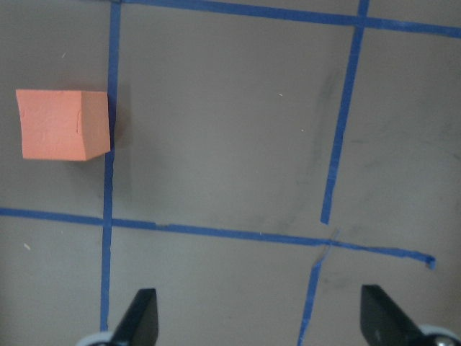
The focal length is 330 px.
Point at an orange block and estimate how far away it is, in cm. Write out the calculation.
Position in the image: (65, 122)
Endpoints: (62, 159), (63, 91)
Size in pixels = √((63 - 62)² + (159 - 91)²) = 68 px
Physical size ≈ 6.0 cm
Depth = focal length · physical size / size in pixels = 330 · 6.0 / 68 = 29.1 cm
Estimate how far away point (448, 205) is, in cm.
36.9
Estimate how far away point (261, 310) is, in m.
0.401
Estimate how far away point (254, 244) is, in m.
0.382
